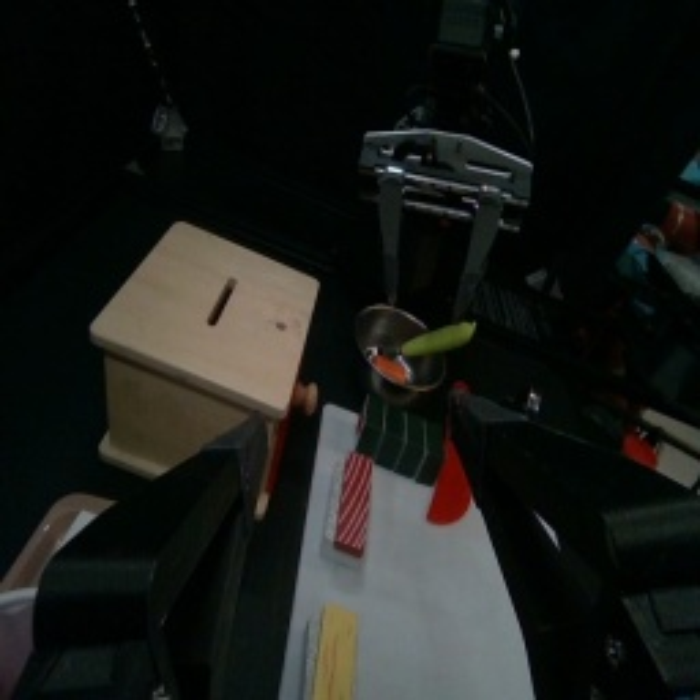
Is it more than 50 centimeters from the camera to the slotted box located at x=203, y=334? (Use absent if it's out of view.)
Answer:
no
The spot at pixel x=452, y=605 — depth? Give it in cm. Leave out the unit.
Answer:
39.5
